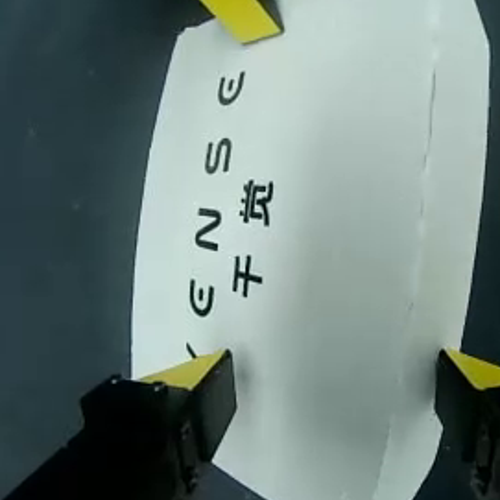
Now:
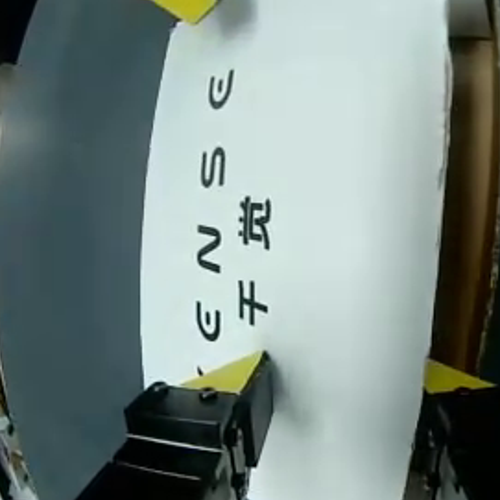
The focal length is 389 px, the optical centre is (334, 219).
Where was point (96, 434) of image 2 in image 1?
[45, 433]
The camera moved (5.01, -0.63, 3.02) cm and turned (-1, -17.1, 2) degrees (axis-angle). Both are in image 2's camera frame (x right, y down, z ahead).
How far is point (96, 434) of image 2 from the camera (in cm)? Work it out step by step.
Same point in image 1: (45, 433)
Lens distortion: too large to triangulate
Depth by eye ≈ 26.4 cm
